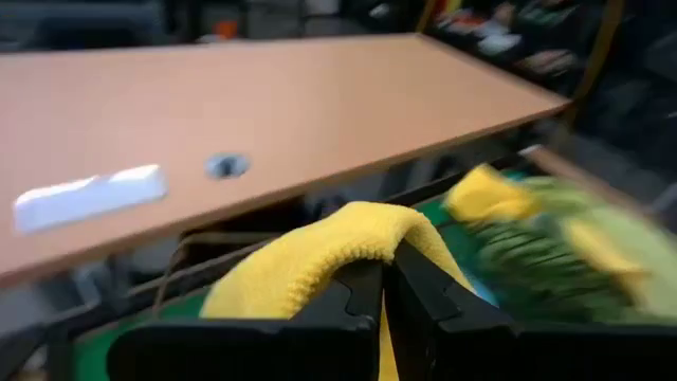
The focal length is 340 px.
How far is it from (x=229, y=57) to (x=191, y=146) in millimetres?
509

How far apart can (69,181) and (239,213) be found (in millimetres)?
272

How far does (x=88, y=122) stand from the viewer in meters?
0.676

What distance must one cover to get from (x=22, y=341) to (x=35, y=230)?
6.89 inches

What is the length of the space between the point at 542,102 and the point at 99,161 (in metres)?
1.294

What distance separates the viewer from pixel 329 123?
828 millimetres

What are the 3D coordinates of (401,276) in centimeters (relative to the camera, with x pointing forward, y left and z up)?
(7.8, -1.3, -1.9)

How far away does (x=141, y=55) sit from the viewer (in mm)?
961

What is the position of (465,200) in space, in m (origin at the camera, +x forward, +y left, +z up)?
(0.602, -0.218, -0.011)

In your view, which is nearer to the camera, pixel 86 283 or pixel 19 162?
pixel 86 283

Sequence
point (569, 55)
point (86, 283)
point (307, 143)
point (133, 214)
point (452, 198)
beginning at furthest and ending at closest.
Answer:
point (569, 55) → point (307, 143) → point (452, 198) → point (133, 214) → point (86, 283)

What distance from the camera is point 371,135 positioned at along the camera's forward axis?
0.814 meters

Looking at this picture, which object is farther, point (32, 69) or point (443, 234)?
point (32, 69)

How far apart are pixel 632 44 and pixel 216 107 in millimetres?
3198

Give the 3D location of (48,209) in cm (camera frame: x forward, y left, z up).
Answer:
(49.1, 42.5, -2.2)

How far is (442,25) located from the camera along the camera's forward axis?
2.303 m

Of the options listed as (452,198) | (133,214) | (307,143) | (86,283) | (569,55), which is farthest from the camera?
(569,55)

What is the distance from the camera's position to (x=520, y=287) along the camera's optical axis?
0.491 metres

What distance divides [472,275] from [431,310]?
0.510 meters

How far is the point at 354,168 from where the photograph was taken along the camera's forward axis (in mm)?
696

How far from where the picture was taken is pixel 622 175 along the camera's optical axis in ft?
8.385

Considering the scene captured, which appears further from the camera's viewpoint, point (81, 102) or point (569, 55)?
point (569, 55)

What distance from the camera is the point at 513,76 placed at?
1.900m
